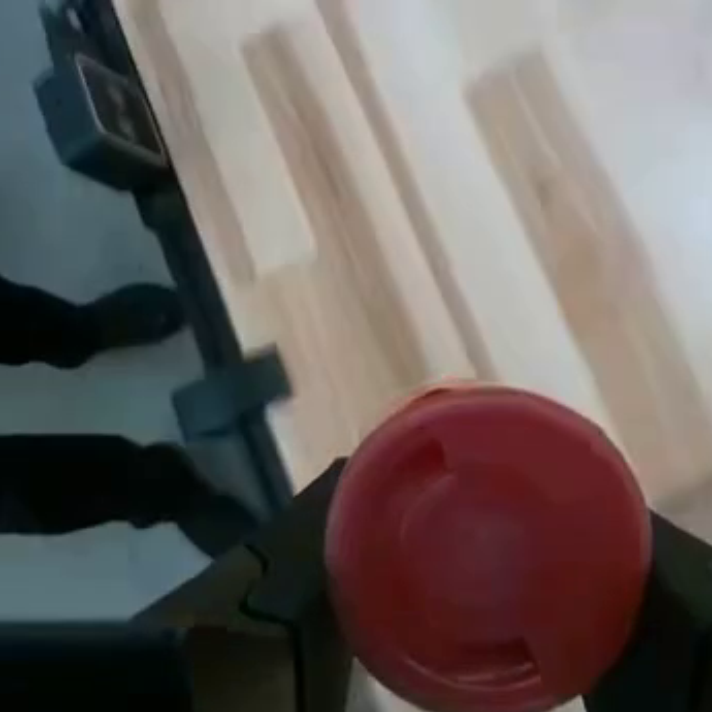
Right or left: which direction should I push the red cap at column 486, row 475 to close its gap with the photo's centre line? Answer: Left
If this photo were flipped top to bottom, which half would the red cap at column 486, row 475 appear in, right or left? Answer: Right
